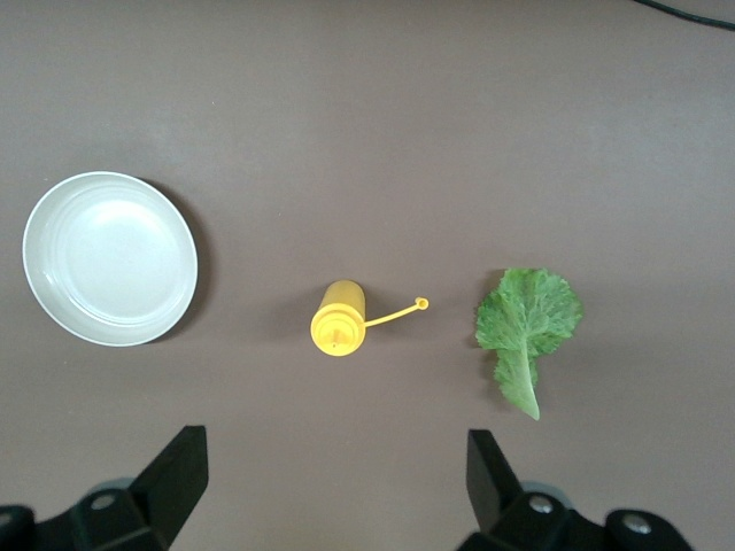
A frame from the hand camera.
If this image were displayed mirrored, would the green lettuce leaf show up on the right or left half?
Answer: left
After rotating the image a quarter turn to the right, would the green lettuce leaf sit above or below the yellow squeeze bottle seen at [338, 324]?
Answer: below
